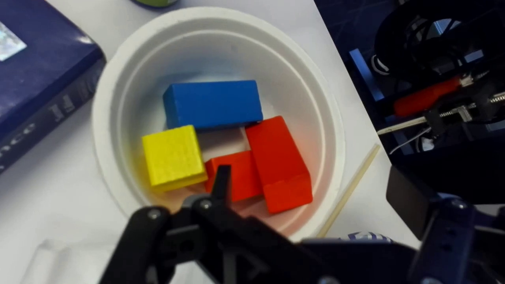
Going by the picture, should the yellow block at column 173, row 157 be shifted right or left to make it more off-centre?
left
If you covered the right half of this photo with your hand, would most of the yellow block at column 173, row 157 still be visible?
yes
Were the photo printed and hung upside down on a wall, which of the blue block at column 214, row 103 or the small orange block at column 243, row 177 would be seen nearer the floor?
the blue block
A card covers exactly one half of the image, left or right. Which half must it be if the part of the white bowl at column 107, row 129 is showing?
right
